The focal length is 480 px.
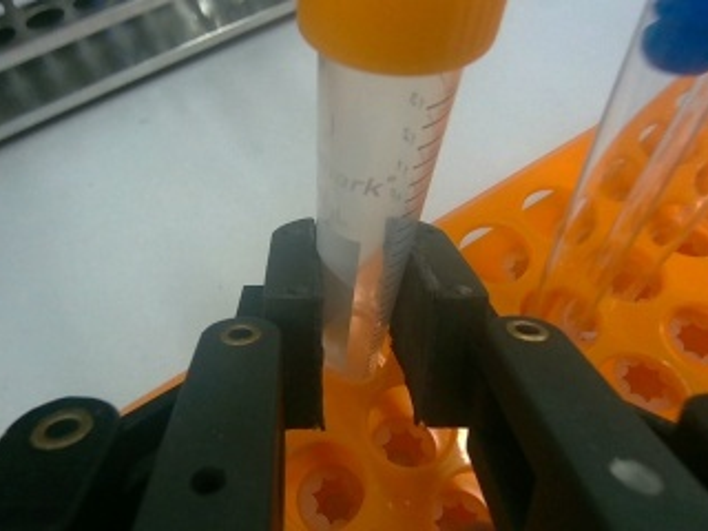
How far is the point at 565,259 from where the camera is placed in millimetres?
114

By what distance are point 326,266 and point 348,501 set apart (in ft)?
0.165

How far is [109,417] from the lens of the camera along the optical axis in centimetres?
5.9

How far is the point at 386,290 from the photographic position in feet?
0.297

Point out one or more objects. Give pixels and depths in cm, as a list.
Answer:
- orange cap [401,36]: 5.0 cm

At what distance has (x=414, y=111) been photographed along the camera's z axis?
2.37 inches

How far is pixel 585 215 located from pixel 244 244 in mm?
127

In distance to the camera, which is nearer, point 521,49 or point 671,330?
point 671,330

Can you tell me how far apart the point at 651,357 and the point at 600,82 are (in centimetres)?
17.0

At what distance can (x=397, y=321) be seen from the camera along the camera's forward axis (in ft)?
0.312

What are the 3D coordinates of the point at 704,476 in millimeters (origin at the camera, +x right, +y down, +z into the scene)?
(41, 25, 59)

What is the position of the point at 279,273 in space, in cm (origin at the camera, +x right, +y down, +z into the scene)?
(-1.3, 0.1, 8.5)

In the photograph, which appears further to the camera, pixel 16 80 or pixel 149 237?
pixel 16 80

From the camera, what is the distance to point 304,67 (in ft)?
0.819

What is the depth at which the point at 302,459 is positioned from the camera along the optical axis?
0.102 metres

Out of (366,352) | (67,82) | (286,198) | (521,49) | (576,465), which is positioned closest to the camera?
(576,465)

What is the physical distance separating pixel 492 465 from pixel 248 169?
0.559 ft

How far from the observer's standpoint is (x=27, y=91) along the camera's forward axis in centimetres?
22.3
